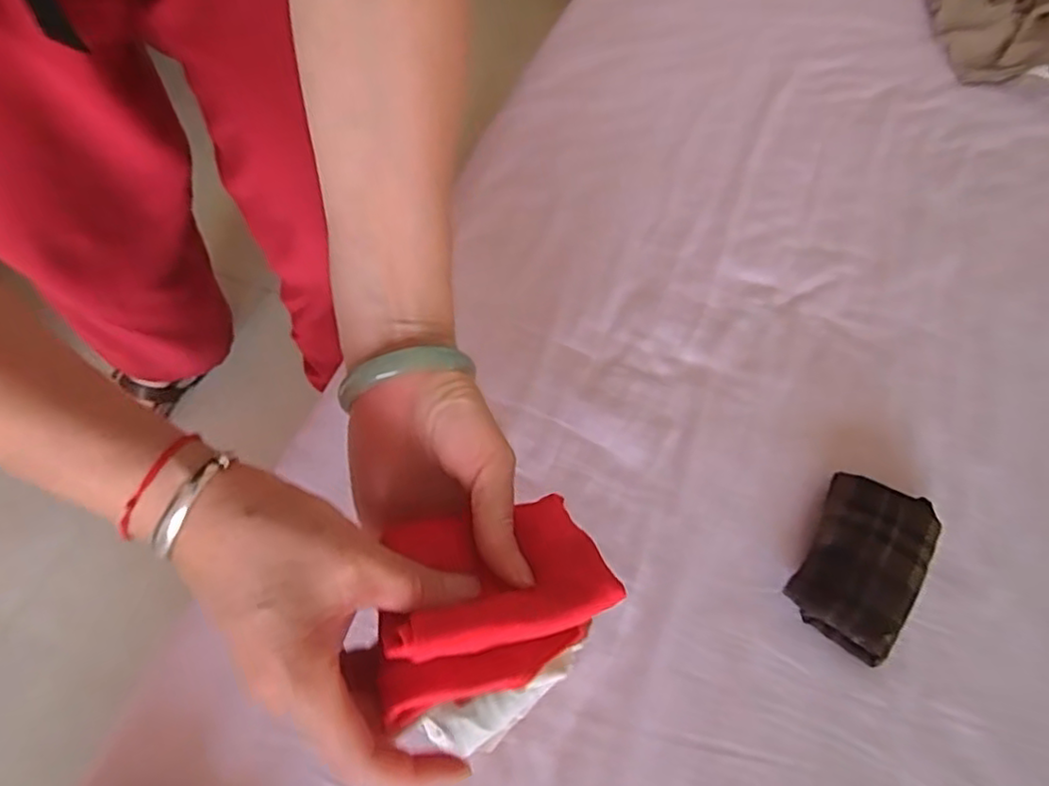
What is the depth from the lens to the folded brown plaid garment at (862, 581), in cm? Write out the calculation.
Opposite edges: (898, 490), (832, 641)
Physical size parallel to the image plane ≈ 10.4 cm
Size in the image = sqrt((898 - 832)^2 + (641 - 490)^2) = 165 px
Focal length ≈ 660 px
Distance from the camera = focal length * physical size / size in the image = 660 * 10.4 / 165 = 41.6 cm
